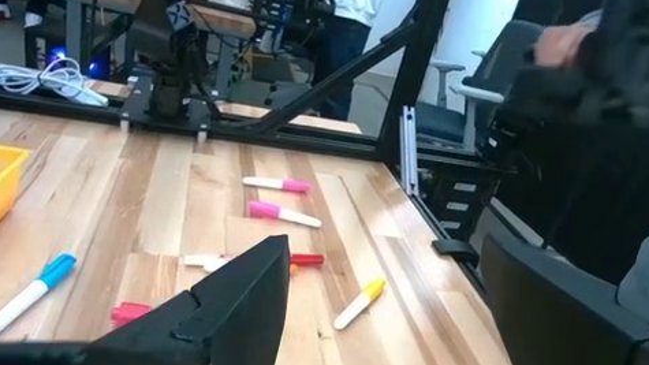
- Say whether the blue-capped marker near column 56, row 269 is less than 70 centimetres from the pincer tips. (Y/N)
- Y
